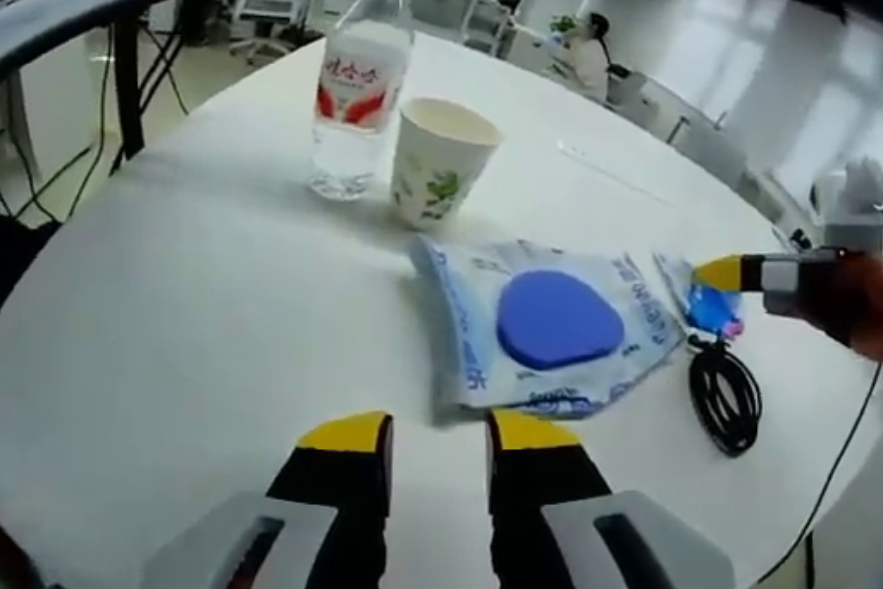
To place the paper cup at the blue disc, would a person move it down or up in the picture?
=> Down
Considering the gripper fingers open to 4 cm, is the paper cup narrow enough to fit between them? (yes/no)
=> No
